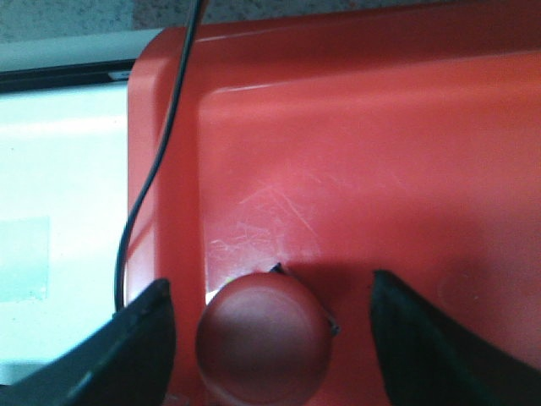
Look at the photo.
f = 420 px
How do I reposition the tool tip sideways and up or down so it's aimed at the red plastic tray seen at (350, 144)? (Unit: cm) Use signs: + is right and up. -> 3.6, 2.3
What's the approach-axis offset to the red plastic tray seen at (350, 144) from the fingertips? (Unit: cm) -> 9.9
